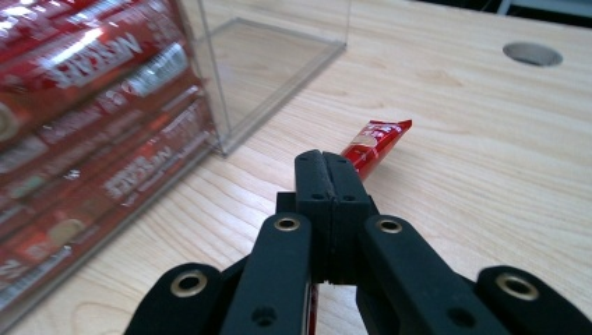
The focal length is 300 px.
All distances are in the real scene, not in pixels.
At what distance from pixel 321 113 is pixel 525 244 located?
0.502ft

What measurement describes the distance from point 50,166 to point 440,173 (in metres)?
0.205

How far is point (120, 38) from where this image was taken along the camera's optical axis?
0.132 m

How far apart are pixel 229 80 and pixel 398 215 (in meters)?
0.187

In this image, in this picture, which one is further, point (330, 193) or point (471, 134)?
point (471, 134)

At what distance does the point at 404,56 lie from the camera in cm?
29.6

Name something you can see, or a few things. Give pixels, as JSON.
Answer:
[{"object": "red stick packet", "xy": [373, 144]}]

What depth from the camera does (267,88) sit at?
0.851ft

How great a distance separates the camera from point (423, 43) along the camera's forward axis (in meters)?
0.313

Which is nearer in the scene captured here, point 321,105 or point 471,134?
point 471,134

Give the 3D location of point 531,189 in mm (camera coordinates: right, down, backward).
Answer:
(143, 13, -182)

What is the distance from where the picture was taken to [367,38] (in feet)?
1.066

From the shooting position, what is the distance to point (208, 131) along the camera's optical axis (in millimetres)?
197

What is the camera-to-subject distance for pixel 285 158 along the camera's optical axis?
0.678ft

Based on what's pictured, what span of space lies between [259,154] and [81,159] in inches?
4.08

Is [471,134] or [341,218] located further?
[471,134]

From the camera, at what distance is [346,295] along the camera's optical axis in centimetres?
14.3

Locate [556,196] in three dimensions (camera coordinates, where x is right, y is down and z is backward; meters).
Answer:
(0.154, 0.017, -0.178)
